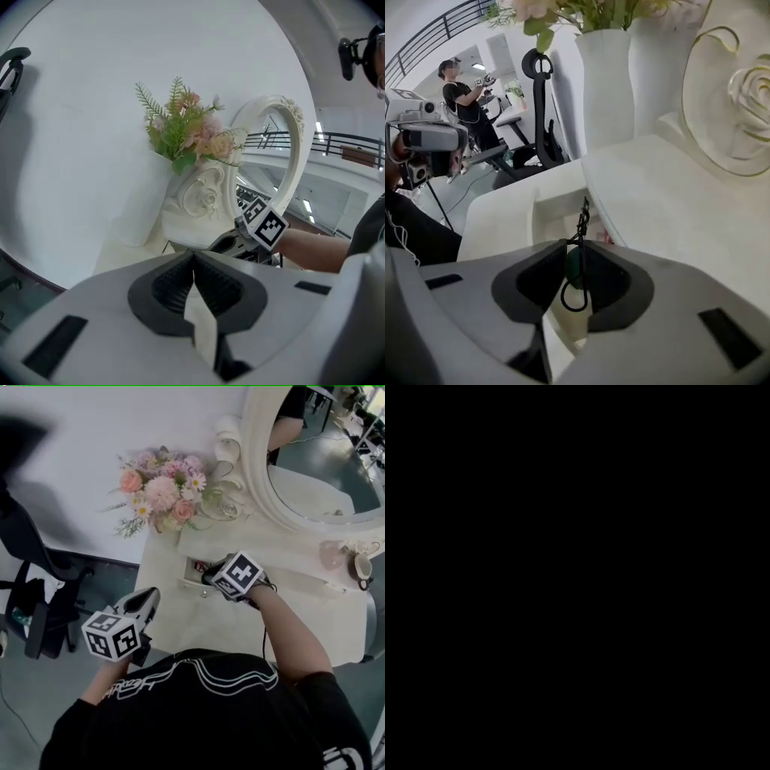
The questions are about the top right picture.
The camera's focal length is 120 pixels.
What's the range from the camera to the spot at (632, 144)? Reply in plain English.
Maybe 15.5 cm.
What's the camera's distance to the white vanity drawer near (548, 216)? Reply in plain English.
Its depth is about 17.4 cm.
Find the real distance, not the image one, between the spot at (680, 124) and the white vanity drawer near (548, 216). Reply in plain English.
Around 21.5 cm.
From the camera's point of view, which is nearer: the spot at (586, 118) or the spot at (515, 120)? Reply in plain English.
That's the spot at (586, 118).
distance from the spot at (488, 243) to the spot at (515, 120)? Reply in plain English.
Close to 113.5 cm.
